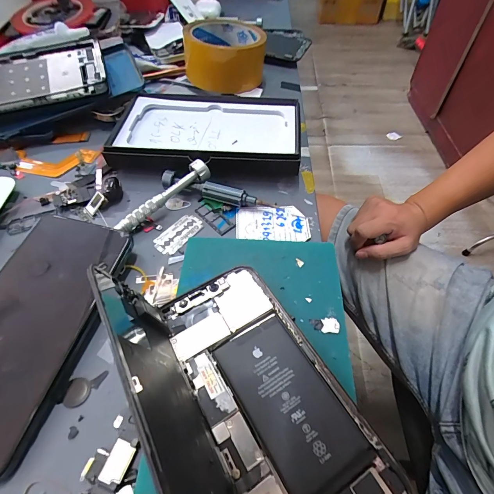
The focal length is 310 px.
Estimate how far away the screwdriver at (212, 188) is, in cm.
26.4
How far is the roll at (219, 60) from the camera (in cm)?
38.3
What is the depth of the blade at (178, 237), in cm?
25.0
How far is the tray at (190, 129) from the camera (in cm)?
30.7
